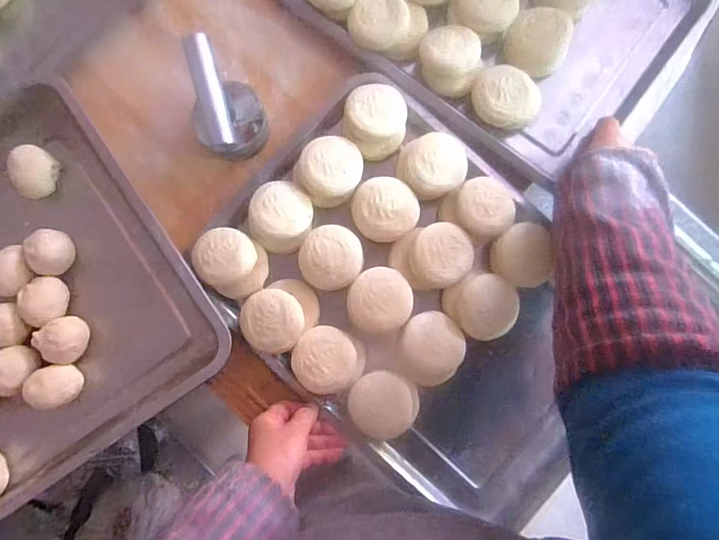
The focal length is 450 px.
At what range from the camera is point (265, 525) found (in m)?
0.381

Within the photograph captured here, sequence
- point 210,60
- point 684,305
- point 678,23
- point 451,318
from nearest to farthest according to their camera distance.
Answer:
point 684,305 < point 210,60 < point 451,318 < point 678,23

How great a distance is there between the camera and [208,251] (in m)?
0.489

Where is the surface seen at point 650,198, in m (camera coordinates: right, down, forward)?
(0.271, -0.066, 0.422)

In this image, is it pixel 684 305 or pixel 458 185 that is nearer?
pixel 684 305

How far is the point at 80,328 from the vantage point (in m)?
0.496

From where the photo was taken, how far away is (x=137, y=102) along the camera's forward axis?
53.9 centimetres

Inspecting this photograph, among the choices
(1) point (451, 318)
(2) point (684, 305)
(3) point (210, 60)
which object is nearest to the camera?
(2) point (684, 305)

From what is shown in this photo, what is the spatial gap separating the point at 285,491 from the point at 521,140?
1.500 feet

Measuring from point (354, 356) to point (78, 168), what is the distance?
389 mm

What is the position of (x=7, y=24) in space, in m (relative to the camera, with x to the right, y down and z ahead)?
(-0.429, -0.299, 0.557)

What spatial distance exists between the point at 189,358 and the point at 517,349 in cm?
37.8

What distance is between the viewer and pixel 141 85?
54.4 centimetres

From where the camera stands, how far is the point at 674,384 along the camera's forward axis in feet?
0.975

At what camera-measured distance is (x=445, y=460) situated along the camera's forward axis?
513 mm

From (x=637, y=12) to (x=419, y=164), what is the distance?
0.340 m

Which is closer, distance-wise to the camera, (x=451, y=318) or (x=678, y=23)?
(x=451, y=318)

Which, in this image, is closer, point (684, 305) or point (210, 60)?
point (684, 305)

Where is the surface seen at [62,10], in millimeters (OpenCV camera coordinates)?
(-372, -325, 574)

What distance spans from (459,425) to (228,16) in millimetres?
559

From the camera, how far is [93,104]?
532 millimetres

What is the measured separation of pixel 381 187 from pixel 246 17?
0.897ft

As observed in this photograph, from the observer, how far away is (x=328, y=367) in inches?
19.03
